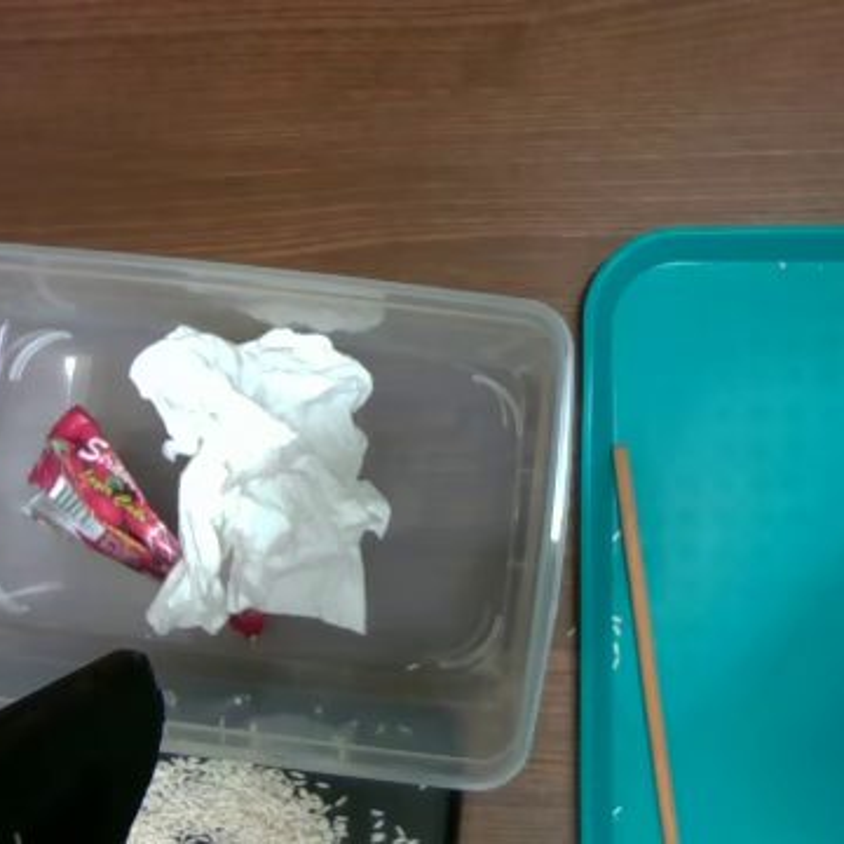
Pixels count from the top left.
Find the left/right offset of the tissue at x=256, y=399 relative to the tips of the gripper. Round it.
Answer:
0.12 metres to the left
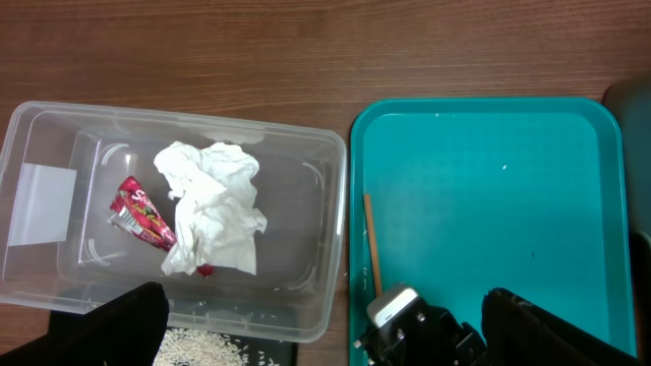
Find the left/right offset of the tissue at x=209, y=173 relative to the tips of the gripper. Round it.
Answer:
0.12 metres to the left
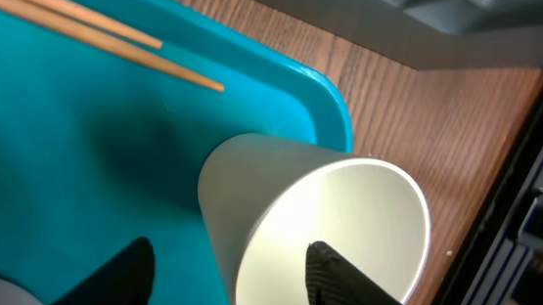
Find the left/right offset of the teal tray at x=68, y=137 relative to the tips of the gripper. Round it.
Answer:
0.07 metres to the left
